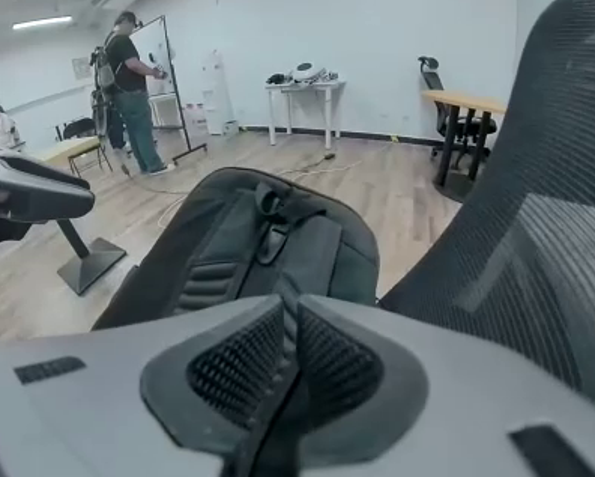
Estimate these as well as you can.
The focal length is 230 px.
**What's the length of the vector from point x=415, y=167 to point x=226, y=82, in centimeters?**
315 cm

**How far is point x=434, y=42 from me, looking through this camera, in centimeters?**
163 cm

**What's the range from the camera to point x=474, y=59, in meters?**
1.56 m

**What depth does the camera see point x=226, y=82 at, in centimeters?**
297 cm

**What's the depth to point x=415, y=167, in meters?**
2.02 m

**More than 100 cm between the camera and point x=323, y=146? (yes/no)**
yes

